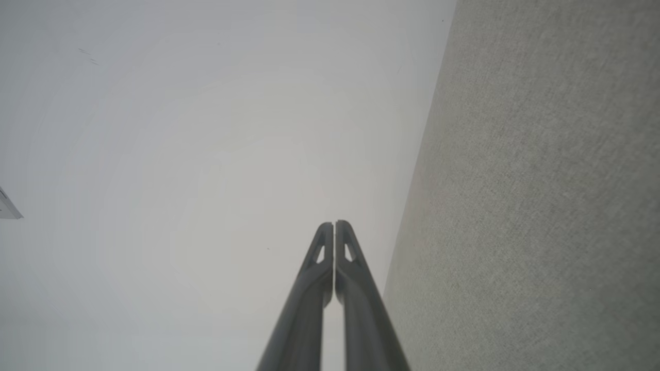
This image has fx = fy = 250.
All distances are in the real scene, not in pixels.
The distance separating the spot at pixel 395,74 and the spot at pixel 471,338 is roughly 18.0 in.
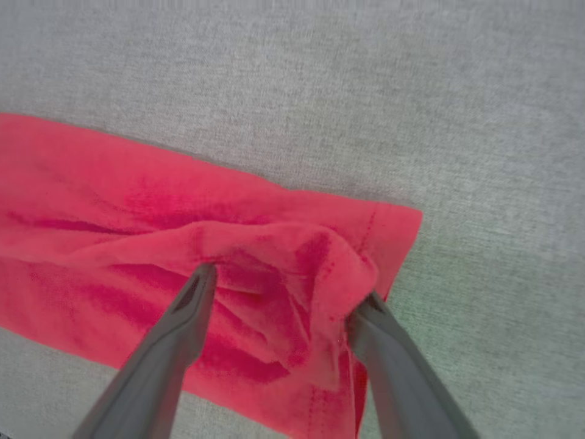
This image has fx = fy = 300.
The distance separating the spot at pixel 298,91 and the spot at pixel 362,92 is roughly 1.2 in.
